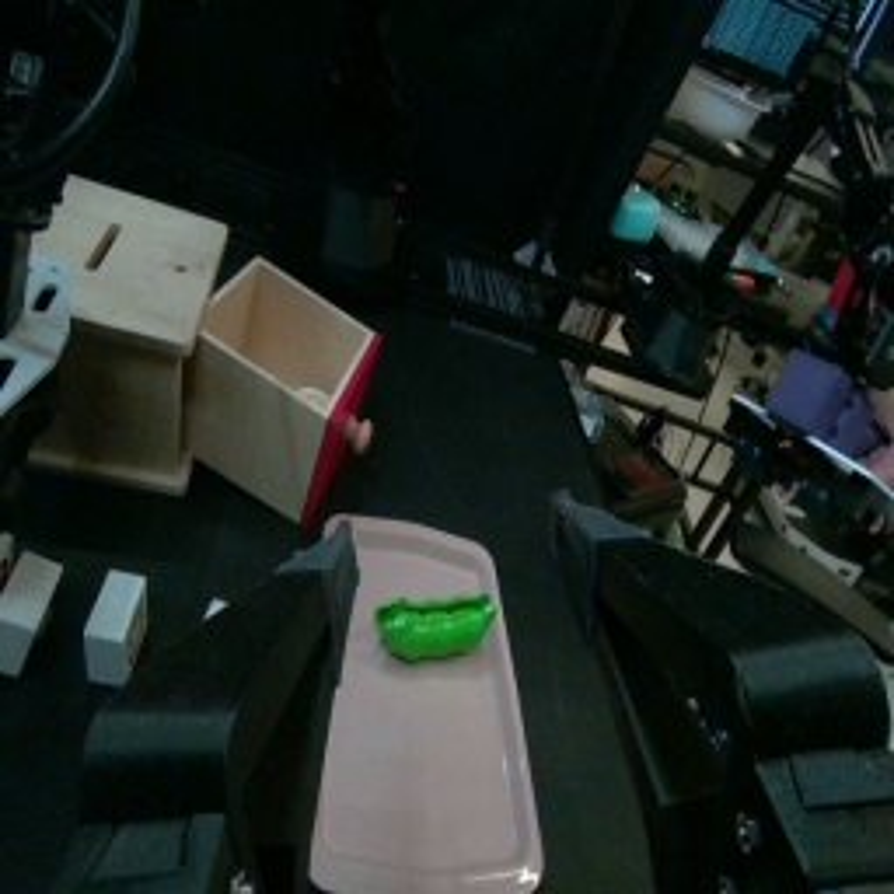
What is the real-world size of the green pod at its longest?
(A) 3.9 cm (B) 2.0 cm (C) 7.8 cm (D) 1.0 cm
(C)
